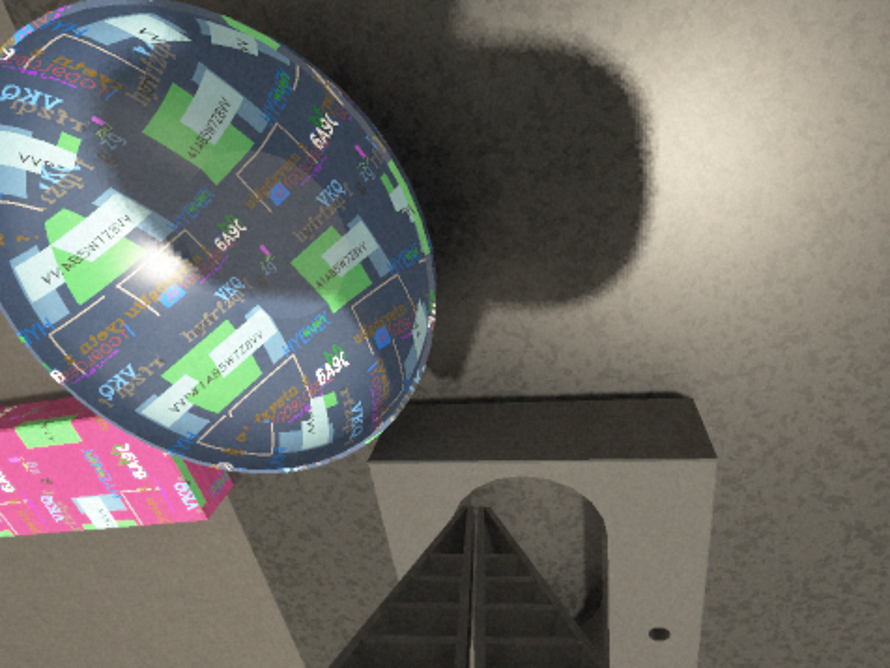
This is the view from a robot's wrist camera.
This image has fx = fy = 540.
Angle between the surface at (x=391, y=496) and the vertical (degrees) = 90
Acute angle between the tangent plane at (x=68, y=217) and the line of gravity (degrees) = 43
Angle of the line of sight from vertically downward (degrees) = 29
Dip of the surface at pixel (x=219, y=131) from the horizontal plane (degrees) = 30
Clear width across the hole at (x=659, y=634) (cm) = 0.7
